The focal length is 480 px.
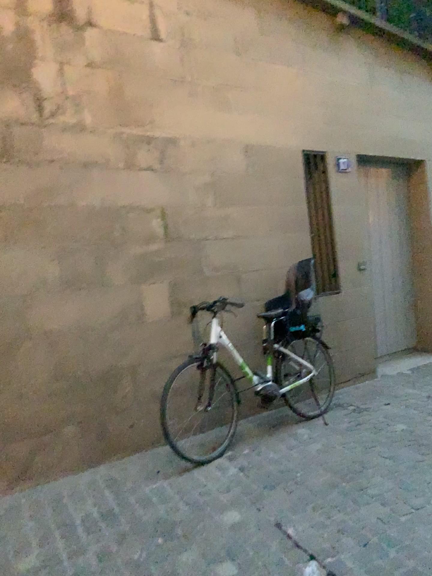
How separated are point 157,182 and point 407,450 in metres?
2.61

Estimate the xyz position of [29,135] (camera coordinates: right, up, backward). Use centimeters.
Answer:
(-122, 96, -311)

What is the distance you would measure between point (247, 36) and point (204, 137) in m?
1.18

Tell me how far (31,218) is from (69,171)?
435 mm

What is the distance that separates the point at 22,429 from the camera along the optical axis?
297 centimetres

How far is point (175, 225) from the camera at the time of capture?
3.75 metres

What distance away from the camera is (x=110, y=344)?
11.0 ft

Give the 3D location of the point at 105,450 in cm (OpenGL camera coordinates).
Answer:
(-75, -116, -328)

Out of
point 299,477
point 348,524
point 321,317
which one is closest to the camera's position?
point 348,524

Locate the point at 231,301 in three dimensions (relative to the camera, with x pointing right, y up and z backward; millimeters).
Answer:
(140, -166, -3967)

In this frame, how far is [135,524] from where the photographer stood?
2.50 meters

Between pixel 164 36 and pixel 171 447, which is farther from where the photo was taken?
pixel 164 36

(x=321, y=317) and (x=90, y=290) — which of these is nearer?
(x=90, y=290)

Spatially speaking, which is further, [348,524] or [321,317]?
[321,317]

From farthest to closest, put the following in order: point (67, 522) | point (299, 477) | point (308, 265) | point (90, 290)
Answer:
point (308, 265), point (90, 290), point (299, 477), point (67, 522)

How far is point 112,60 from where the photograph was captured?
350cm

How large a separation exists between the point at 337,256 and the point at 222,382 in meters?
1.88

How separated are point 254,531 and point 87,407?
1417 millimetres

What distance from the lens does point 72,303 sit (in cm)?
322

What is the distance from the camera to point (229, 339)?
3967 mm

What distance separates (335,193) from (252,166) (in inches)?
43.7

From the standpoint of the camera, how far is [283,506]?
2596 mm

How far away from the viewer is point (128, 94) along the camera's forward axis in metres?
3.57
